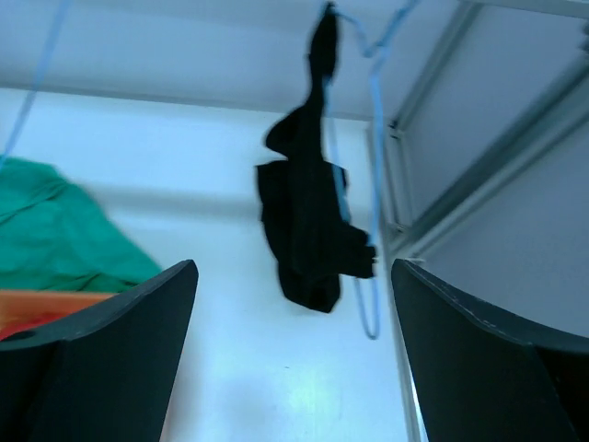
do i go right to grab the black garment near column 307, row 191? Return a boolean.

true

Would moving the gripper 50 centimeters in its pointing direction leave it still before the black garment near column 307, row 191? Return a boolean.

false

